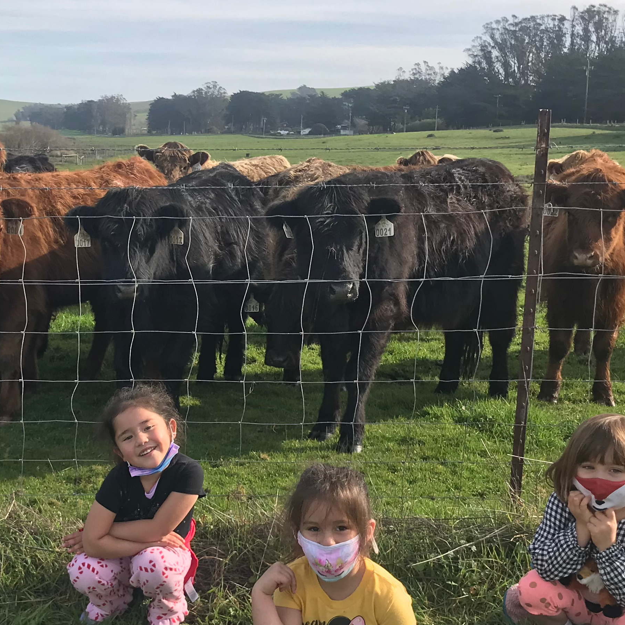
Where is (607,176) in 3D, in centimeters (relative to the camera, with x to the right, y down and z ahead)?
(263, -120, 775)

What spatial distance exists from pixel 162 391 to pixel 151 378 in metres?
3.62

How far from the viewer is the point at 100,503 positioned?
3589 mm

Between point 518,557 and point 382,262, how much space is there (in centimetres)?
337

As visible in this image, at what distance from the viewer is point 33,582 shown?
3.99 meters

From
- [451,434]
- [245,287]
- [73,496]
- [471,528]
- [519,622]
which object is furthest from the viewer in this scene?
[245,287]

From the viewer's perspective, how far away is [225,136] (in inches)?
2784

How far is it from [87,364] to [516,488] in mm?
5534

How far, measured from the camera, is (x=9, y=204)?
25.6ft

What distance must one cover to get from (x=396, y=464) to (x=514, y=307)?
116 inches

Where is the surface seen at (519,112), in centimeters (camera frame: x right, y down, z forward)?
(1577, -1506, 6661)

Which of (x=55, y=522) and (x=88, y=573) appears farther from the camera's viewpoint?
(x=55, y=522)

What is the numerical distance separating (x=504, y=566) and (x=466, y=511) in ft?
2.19

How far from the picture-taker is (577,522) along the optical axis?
312cm

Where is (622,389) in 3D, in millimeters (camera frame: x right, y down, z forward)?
(2887, 717, 7899)

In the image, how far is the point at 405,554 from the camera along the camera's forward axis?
13.3ft

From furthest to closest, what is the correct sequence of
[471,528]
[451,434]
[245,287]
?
[245,287] > [451,434] > [471,528]

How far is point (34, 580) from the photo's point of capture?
13.1 feet

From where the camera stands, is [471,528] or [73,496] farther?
[73,496]

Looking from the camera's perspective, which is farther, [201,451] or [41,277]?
[41,277]

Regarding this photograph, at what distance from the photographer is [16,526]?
168 inches

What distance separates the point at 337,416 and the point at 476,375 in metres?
2.09

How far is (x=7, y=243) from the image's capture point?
773 centimetres
